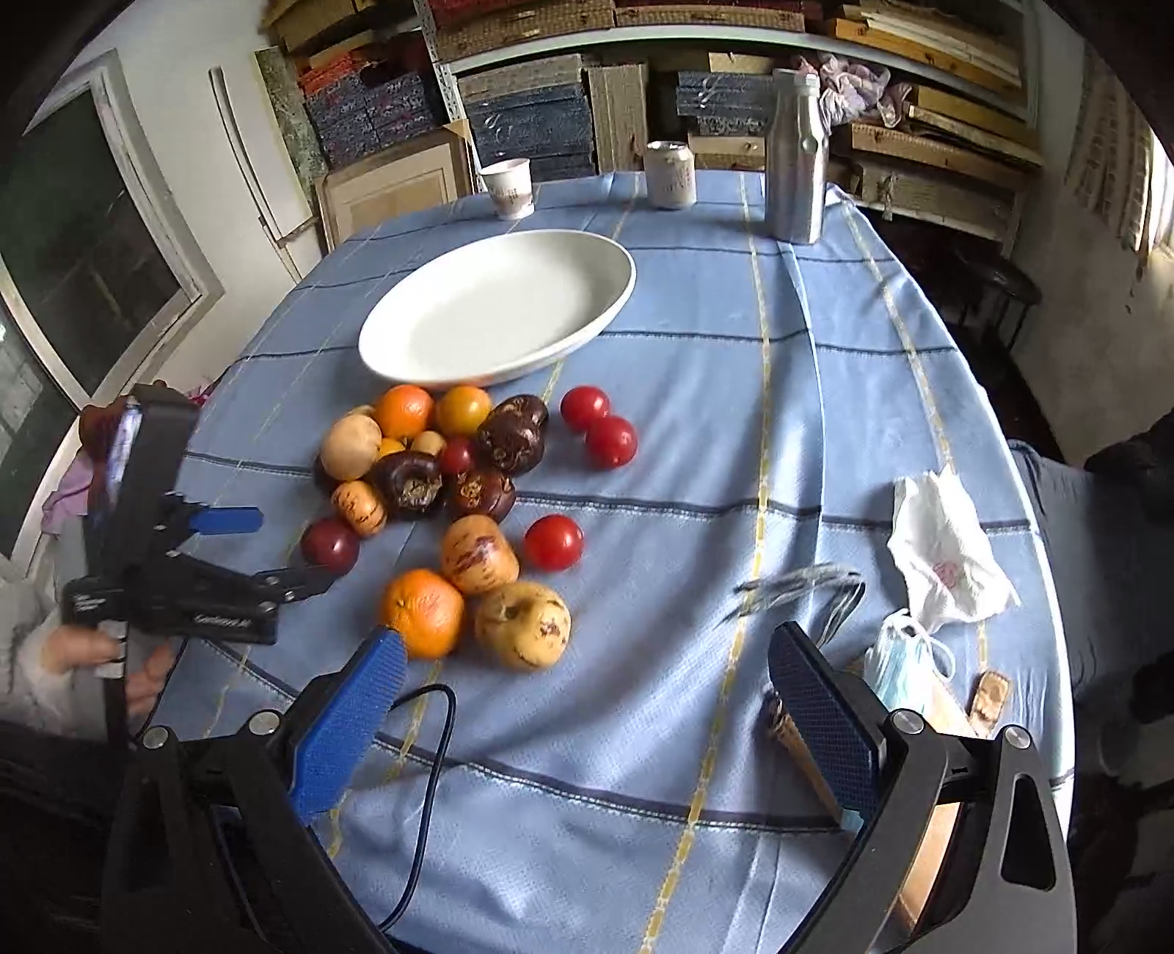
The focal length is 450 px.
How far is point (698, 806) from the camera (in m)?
0.162
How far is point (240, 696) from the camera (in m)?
0.220
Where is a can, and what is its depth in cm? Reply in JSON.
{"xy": [670, 177], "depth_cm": 45.7}
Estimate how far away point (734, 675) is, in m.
0.195
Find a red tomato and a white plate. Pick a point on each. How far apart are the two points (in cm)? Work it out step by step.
Red tomato: pixel (552, 544), depth ≈ 23.1 cm
White plate: pixel (503, 306), depth ≈ 39.6 cm
Gap across the image ≈ 21.6 cm
Depth gap = 39.6 - 23.1 = 16.5 cm
Distance = √(gap across the image² + depth gap²) = √(21.6² + 16.5²) = 27.2 cm
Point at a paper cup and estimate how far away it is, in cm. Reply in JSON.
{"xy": [507, 180], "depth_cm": 50.1}
